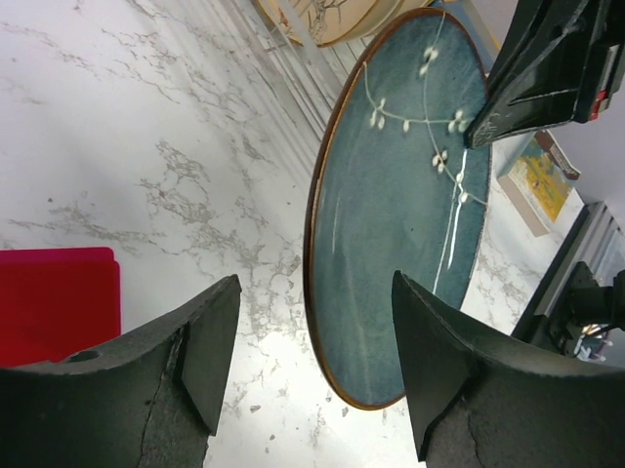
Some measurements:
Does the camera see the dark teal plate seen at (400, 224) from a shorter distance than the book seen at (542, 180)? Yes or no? yes
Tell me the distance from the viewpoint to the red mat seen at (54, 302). 306 mm
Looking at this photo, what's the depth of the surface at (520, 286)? 621 mm
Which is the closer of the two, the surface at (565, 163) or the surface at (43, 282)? the surface at (43, 282)
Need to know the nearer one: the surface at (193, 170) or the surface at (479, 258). the surface at (193, 170)
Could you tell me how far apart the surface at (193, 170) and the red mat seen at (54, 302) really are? 171 mm
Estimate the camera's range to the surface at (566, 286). 674 mm
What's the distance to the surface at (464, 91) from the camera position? 234 mm
